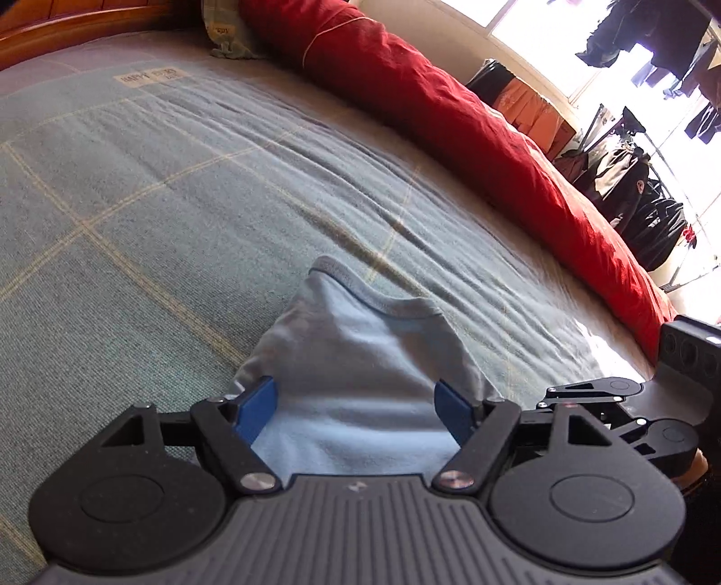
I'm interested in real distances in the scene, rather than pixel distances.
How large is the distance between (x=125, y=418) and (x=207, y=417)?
0.087 ft

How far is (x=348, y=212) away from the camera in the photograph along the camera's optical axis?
0.305m

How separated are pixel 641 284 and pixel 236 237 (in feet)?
3.300

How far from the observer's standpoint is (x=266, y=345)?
160 millimetres

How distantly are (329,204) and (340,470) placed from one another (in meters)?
0.228

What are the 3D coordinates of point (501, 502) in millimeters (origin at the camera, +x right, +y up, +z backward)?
(27, -37, -50)

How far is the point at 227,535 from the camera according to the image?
43mm

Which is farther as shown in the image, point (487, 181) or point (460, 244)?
point (487, 181)

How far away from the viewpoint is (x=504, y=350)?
12.14 inches

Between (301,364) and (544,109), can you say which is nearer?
(301,364)

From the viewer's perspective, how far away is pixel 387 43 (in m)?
0.566

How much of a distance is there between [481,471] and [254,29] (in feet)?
2.650

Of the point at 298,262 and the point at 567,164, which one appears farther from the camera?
the point at 567,164

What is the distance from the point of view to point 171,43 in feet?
1.403

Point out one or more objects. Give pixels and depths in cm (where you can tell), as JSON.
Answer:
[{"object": "grey-green blanket", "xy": [158, 216], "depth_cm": 18.7}, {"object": "window", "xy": [552, 47]}, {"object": "red duvet", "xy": [451, 104], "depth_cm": 55.8}]

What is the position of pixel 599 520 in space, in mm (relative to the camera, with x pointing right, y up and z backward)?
(44, -40, -39)

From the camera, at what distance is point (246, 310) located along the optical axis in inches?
7.17

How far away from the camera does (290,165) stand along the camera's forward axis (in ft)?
1.026
